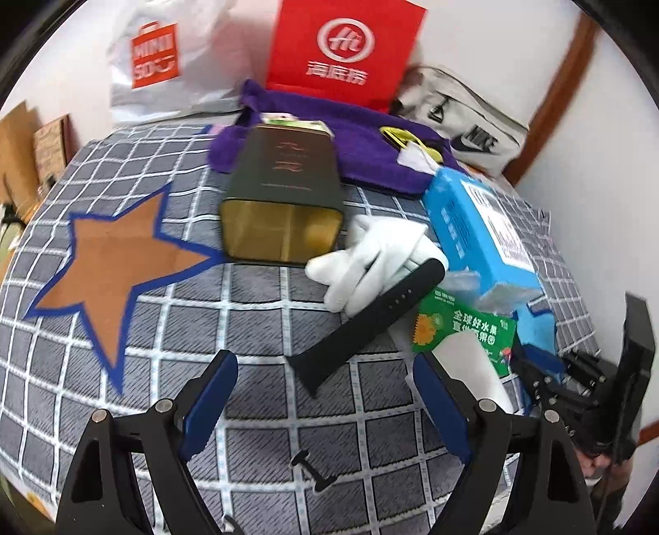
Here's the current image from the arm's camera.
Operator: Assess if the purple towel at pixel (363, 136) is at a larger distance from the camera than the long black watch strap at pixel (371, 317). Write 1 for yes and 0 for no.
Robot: 1
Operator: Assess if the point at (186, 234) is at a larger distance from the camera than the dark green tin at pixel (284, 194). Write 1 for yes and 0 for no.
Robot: 1
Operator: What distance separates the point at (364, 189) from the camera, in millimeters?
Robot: Approx. 272 mm
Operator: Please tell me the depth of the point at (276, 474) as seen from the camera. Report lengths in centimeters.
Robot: Approx. 11.3 cm
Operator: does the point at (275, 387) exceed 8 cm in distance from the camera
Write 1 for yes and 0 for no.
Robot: 1
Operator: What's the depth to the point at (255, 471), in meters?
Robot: Approx. 0.111 m
